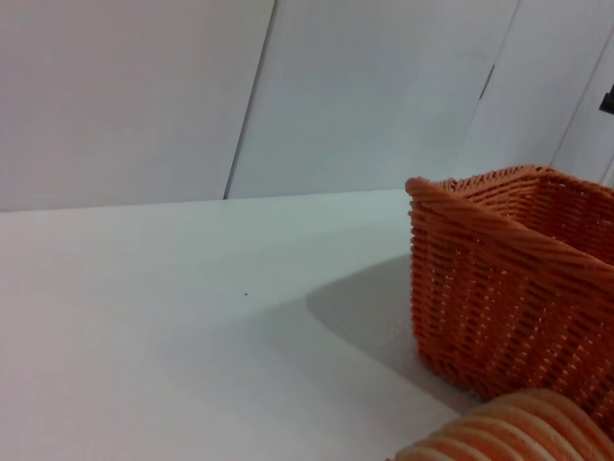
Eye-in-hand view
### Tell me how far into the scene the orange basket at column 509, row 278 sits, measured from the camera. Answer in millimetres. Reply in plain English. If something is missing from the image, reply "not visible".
The camera is 272 mm from the orange basket at column 509, row 278.

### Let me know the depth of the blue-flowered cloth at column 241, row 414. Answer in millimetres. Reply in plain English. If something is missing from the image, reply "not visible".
not visible

